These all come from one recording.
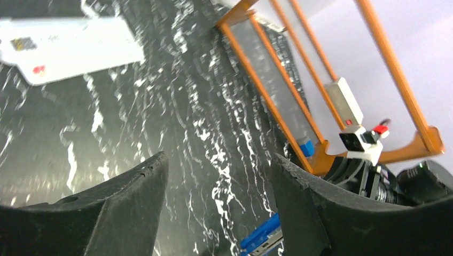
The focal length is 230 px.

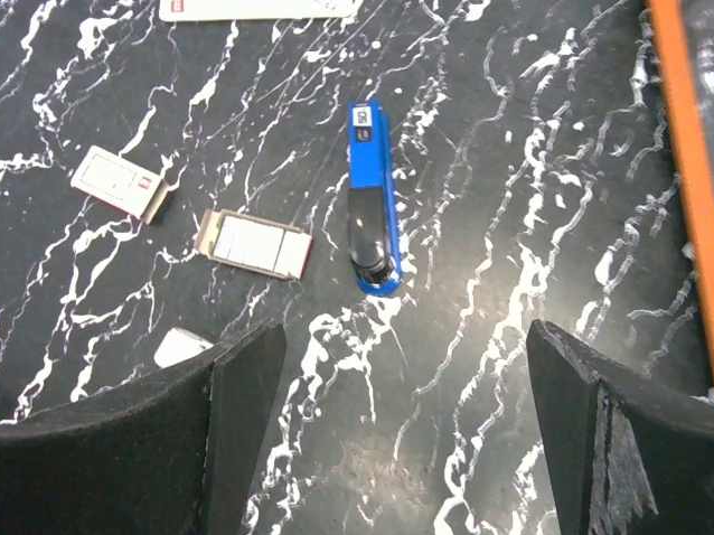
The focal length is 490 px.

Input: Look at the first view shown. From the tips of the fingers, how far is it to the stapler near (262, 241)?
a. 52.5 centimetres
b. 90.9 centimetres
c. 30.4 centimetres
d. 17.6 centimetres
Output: c
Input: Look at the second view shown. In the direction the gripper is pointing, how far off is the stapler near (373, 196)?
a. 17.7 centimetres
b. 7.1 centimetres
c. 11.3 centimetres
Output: a
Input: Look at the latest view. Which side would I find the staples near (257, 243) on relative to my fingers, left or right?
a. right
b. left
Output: b
